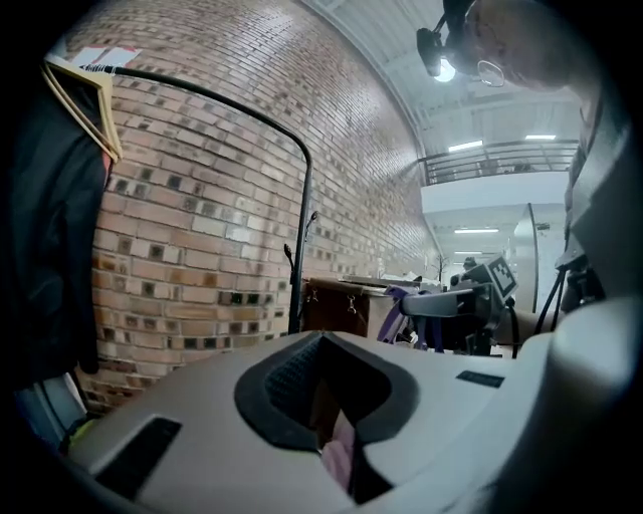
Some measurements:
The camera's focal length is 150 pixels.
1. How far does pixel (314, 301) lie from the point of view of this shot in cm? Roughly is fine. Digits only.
65
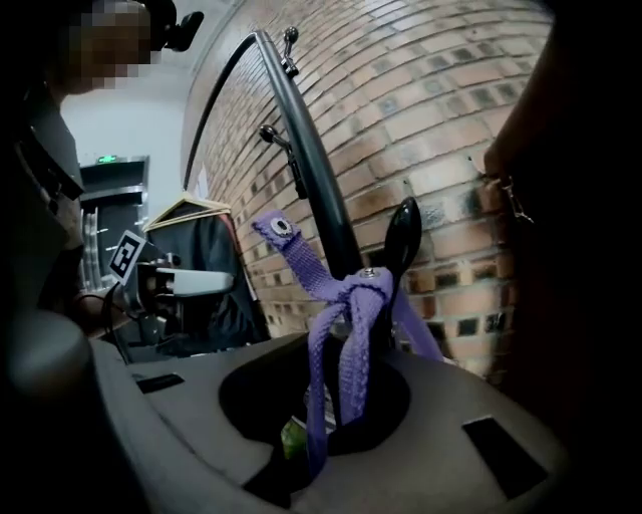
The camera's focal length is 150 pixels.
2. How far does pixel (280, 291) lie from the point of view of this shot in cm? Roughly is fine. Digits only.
57
